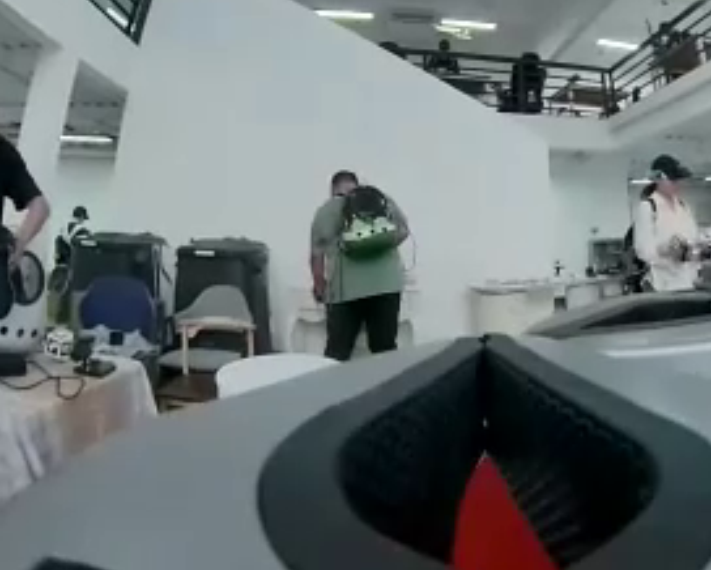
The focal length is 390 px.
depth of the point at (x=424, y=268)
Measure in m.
About 3.278 m
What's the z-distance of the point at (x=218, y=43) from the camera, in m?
About 3.172 m
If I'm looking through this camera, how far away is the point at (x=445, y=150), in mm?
About 3153 mm
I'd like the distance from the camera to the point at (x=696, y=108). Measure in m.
About 2.679 m
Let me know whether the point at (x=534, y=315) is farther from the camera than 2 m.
Yes
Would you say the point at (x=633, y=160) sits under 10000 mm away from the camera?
Yes
